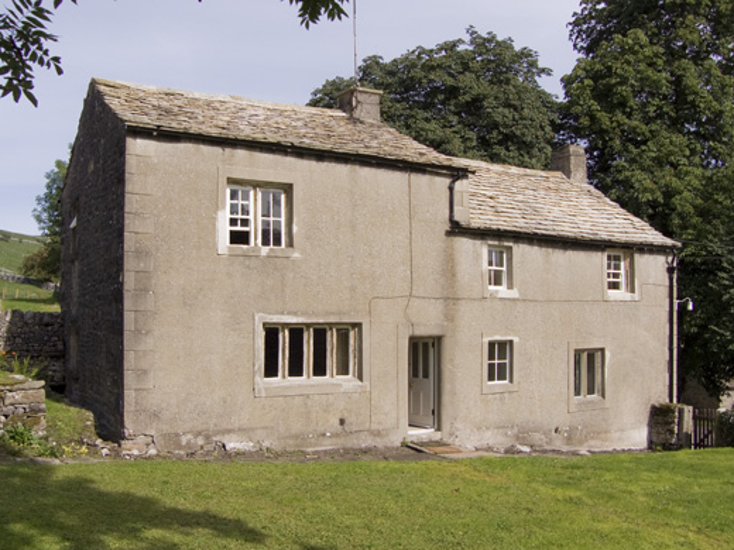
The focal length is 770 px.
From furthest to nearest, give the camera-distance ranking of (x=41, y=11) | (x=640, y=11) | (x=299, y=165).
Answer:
1. (x=640, y=11)
2. (x=299, y=165)
3. (x=41, y=11)

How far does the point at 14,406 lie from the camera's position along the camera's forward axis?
13.6 m

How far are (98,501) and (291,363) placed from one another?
20.5 feet

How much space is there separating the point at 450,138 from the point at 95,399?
63.3 ft

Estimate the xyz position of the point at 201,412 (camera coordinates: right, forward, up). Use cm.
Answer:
(-306, 1417, -254)

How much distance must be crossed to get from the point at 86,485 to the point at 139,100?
320 inches

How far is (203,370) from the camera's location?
14.2m

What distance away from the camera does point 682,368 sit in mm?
29906

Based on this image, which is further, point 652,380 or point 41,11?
point 652,380

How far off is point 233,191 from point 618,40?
22093mm

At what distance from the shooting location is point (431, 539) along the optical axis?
9.18m

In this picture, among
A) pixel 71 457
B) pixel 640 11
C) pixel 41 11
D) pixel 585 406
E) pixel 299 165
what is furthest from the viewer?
pixel 640 11

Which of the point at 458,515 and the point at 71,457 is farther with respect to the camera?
the point at 71,457

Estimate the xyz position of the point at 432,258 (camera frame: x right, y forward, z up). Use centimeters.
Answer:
(149, 1737, 37)

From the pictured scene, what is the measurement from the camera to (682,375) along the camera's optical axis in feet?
99.4

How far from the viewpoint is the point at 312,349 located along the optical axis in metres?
15.7

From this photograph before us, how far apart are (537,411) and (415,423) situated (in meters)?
3.27

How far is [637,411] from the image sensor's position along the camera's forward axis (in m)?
21.9

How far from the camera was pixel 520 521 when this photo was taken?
10324 millimetres

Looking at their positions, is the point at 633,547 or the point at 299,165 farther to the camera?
the point at 299,165

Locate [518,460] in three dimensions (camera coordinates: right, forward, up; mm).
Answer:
(2947, 14980, -3605)

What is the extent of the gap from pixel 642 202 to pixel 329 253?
1727cm

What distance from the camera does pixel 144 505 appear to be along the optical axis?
9592mm
